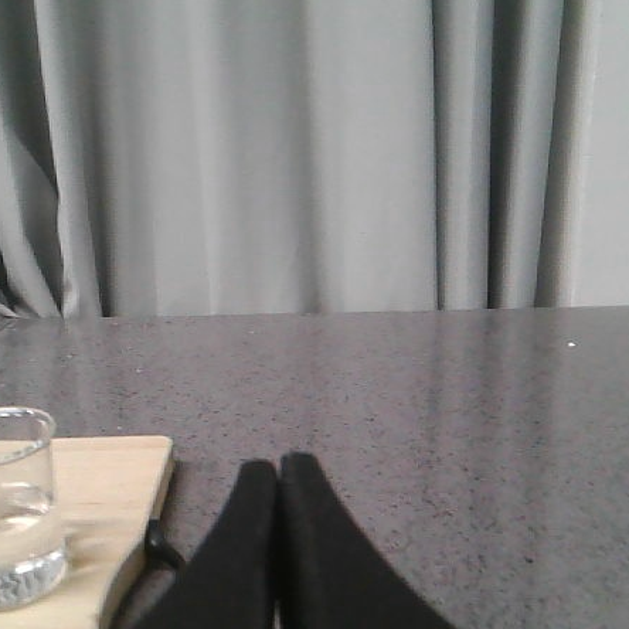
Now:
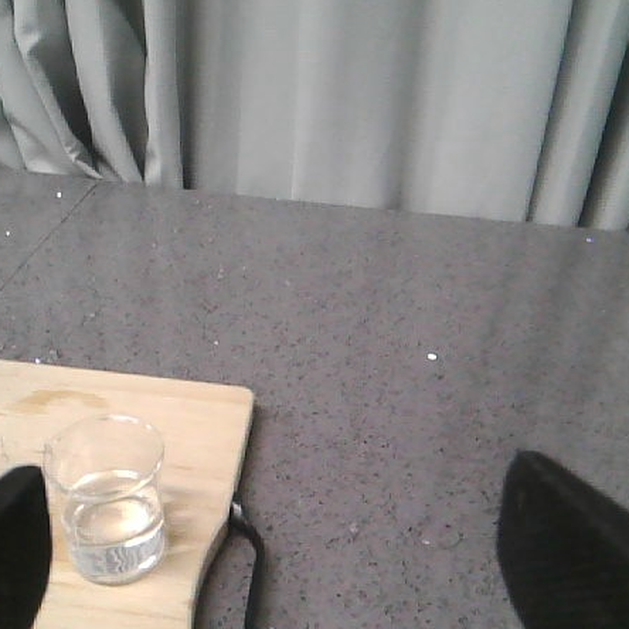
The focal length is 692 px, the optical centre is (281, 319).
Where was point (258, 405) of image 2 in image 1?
[180, 458]
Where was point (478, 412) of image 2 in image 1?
[413, 442]
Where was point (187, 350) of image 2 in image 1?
[103, 427]
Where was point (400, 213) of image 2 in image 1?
[318, 314]
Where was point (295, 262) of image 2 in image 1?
[216, 355]
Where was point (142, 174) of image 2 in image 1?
[59, 308]
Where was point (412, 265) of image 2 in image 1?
[334, 347]
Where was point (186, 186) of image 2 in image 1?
[105, 314]
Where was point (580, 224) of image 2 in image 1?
[489, 307]
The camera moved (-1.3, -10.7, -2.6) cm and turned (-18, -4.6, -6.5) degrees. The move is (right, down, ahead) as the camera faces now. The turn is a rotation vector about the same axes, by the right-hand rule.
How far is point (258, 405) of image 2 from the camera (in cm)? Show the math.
Match in image 1: (180, 458)
Lens distortion: small
Without the rotation = (180, 458) rotated by (18, 4.6, 6.5) degrees = (235, 230)
Parallax in y = 230 - 405 = -175 px
Pixels from centre = 230 - 319 = -89 px
Depth = (focal length × move down - pixels from centre × move ahead) / parallax = (692 × (-10.7) - (-89) × (-2.6)) / (-175) = (-7404.4 - 231.4) / (-175) = -7635.8 / (-175) = 43.6 cm
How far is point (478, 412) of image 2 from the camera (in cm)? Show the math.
Match in image 1: (413, 442)
Lens distortion: small
Without the rotation = (413, 442) rotated by (18, 4.6, 6.5) degrees = (468, 241)
Parallax in y = 241 - 412 = -171 px
Pixels from centre = 241 - 319 = -78 px
Depth = (focal length × move down - pixels from centre × move ahead) / parallax = (692 × (-10.7) - (-78) × (-2.6)) / (-171) = (-7404.4 - 202.8) / (-171) = -7607.2 / (-171) = 44.5 cm
